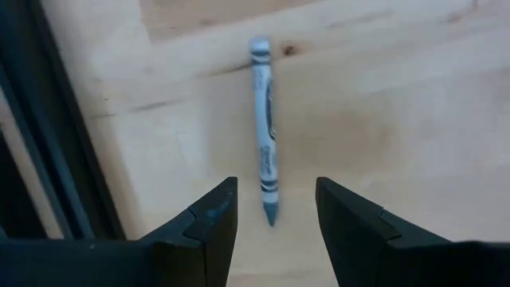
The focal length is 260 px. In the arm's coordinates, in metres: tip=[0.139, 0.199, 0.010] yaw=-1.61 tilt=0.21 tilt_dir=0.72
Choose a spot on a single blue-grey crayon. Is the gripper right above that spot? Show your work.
Single blue-grey crayon: pixel (264, 127)
Where the gripper would land: (282, 176)
Offset right in the image ≈ -0.008 m
Offset up in the image ≈ 0.025 m
Image right, in the arm's axes = (cos(yaw), sin(yaw)) = (cos(-1.61), sin(-1.61)) = (-0.039, -0.999)
Image up, in the arm's axes = (-sin(yaw), cos(yaw)) = (0.999, -0.039)
Move = offset right × image right + offset up × image up = -0.008 × (-0.039, -0.999) + 0.025 × (0.999, -0.039) = (0.025, 0.007) m
Target = tip + move = (0.139, 0.199) + (0.025, 0.007) = (0.164, 0.206) m
Length of the move = √(0.025² + 0.007²) = 0.026 m
Lined up (within 0.02 m)? 0.026 ≥ 0.02, so no
